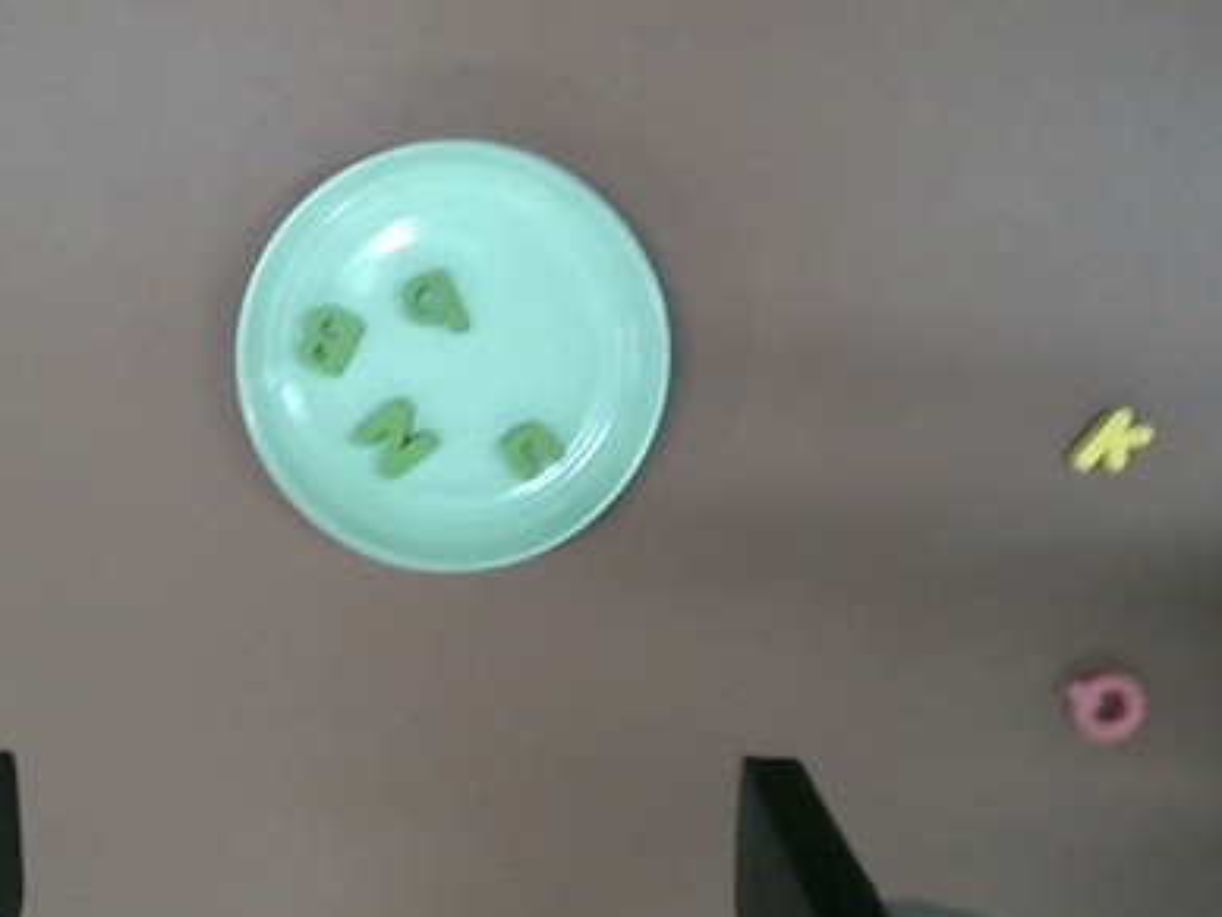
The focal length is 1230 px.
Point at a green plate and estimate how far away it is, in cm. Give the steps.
Pixel: (536, 259)
Opposite edges: (237, 356), (672, 356)
Size in the image = 672 - 237 = 435 px
Actual size ≈ 20.1 cm
Distance from the camera = focal length · actual size / size in the image = 1230 · 20.1 / 435 = 56.8 cm
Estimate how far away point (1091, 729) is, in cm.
59.8
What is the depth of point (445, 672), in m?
0.61
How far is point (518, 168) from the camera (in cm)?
55.8
